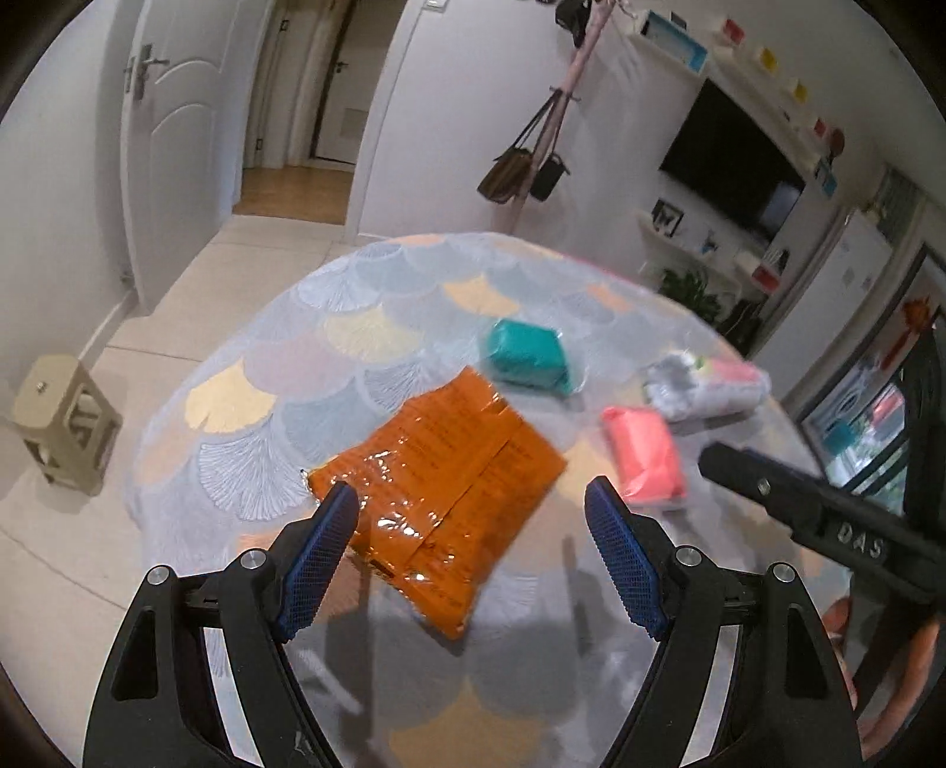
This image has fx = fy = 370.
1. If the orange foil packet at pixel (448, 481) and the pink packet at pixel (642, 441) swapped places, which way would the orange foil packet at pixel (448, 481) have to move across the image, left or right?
right
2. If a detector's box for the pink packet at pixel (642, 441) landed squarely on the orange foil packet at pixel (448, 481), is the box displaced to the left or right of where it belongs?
left
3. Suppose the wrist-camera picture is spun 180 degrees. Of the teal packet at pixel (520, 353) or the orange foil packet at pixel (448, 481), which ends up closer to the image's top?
the orange foil packet
